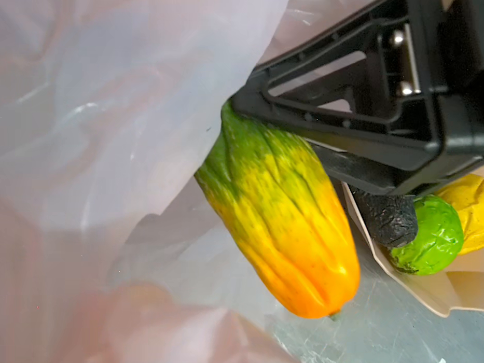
Prompt: Relative to the yellow fruit located at column 476, row 196, which way is the green-to-orange mango in the photo: right or left?
Response: left

Prompt: Based on the image, is the green-to-orange mango more than 100 mm across?
Response: No.

Prompt: Would you say the yellow fruit located at column 476, row 196 is closer to the viewer than the green-to-orange mango, or farther from the viewer?
Response: farther

